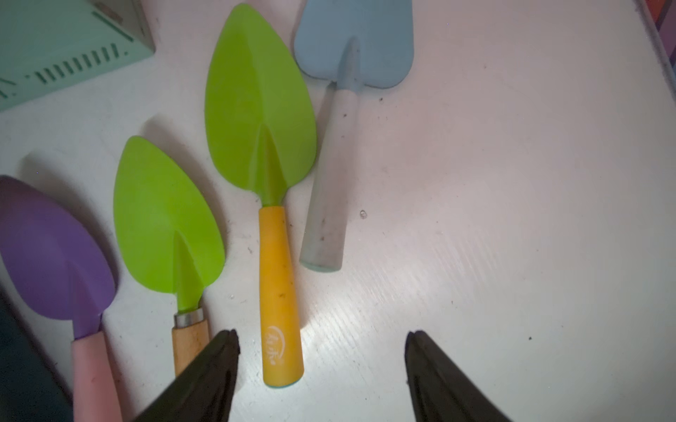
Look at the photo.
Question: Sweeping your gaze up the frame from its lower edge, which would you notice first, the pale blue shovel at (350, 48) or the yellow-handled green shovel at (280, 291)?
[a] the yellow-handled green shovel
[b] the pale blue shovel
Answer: a

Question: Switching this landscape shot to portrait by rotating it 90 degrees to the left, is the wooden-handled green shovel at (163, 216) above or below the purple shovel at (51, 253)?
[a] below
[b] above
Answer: b

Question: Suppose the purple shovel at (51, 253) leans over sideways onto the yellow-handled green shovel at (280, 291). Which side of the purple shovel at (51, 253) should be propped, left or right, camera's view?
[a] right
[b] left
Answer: a

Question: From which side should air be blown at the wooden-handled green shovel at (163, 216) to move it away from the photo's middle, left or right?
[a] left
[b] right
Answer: b

